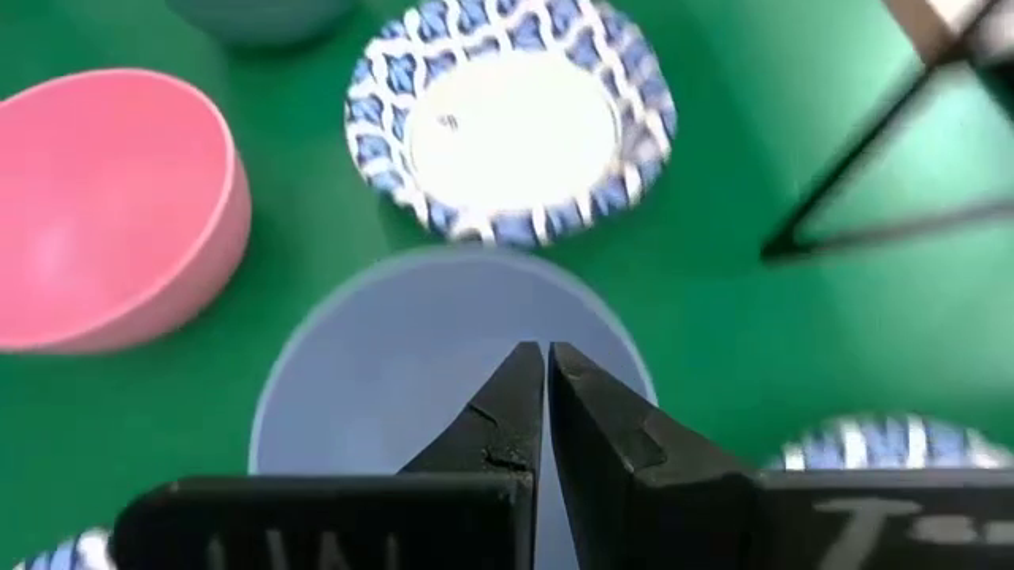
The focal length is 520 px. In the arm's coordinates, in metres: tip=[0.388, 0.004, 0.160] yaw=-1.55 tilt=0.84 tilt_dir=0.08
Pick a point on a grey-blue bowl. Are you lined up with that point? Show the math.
Grey-blue bowl: at (398, 364)
Going straight down, the gripper lands at: (551, 471)
Gap right in the picture ≈ -0.069 m
Gap up in the picture ≈ 0.043 m
Picture right, in the arm's axes = (cos(yaw), sin(yaw)) = (cos(-1.55), sin(-1.55)) = (0.021, -1.000)
Picture up, in the arm's axes = (-sin(yaw), cos(yaw)) = (1.000, 0.021)
Move = gap right · picture right + gap up · picture up = -0.069 · (0.021, -1.000) + 0.043 · (1.000, 0.021) = (0.042, 0.070) m
Goal = tip + move = (0.388, 0.004) + (0.042, 0.070) = (0.430, 0.074) m
Length of the move = √(0.042² + 0.070²) = 0.082 m
Lined up (within 0.02 m)? 0.082 ≥ 0.02, so no
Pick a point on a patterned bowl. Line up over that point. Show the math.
Patterned bowl: at (507, 117)
Going straight down, the gripper lands at: (551, 471)
Gap right in the picture ≈ -0.020 m
Gap up in the picture ≈ 0.214 m
Picture right, in the arm's axes = (cos(yaw), sin(yaw)) = (cos(-1.55), sin(-1.55)) = (0.021, -1.000)
Picture up, in the arm's axes = (-sin(yaw), cos(yaw)) = (1.000, 0.021)
Move = gap right · picture right + gap up · picture up = -0.020 · (0.021, -1.000) + 0.214 · (1.000, 0.021) = (0.214, 0.024) m
Goal = tip + move = (0.388, 0.004) + (0.214, 0.024) = (0.602, 0.028) m
Length of the move = √(0.214² + 0.024²) = 0.215 m
Lined up to begin with (within 0.02 m)? 0.215 ≥ 0.02, so no
